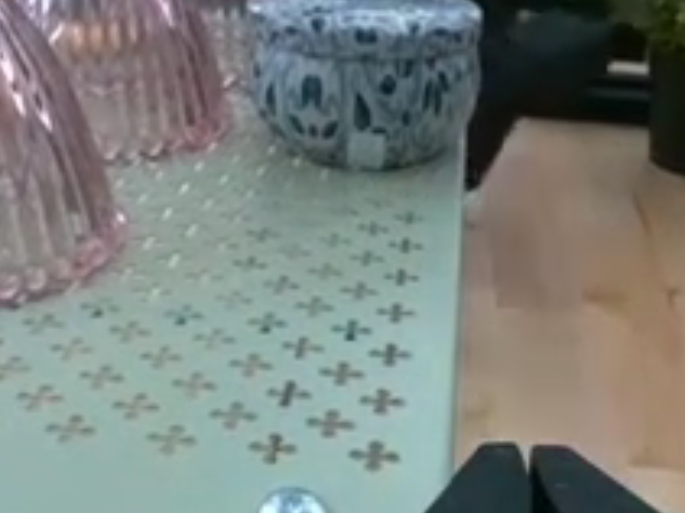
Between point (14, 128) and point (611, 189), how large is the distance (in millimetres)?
482

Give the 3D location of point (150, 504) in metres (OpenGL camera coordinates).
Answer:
(-0.027, -0.036, -0.154)

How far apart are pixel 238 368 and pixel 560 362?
28.9 centimetres

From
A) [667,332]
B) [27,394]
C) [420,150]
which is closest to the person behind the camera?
[27,394]

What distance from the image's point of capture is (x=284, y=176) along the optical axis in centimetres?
27.2

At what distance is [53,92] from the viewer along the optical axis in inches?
8.47

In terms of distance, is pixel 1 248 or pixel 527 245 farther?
pixel 527 245

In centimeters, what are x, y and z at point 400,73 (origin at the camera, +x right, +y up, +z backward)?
(1.6, 4.7, -27.5)

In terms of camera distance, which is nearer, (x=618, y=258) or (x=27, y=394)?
(x=27, y=394)

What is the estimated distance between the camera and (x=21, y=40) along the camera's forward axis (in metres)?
0.212

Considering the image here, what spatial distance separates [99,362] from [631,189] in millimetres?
499

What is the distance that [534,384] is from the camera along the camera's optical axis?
43.5 cm

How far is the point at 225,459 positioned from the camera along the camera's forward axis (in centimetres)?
16.4

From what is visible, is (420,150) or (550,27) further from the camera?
(550,27)

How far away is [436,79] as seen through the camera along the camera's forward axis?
10.90 inches

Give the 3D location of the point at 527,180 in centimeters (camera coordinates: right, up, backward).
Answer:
(11.4, 4.6, -64.1)

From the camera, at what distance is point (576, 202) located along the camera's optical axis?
612 mm

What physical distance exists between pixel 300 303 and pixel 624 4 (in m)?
0.461

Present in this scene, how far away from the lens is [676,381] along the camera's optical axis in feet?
1.448

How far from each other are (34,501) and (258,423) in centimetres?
3.6

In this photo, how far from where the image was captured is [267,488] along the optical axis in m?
0.157

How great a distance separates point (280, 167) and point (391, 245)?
0.170 ft

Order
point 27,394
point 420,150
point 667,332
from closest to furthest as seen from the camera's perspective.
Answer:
point 27,394 < point 420,150 < point 667,332
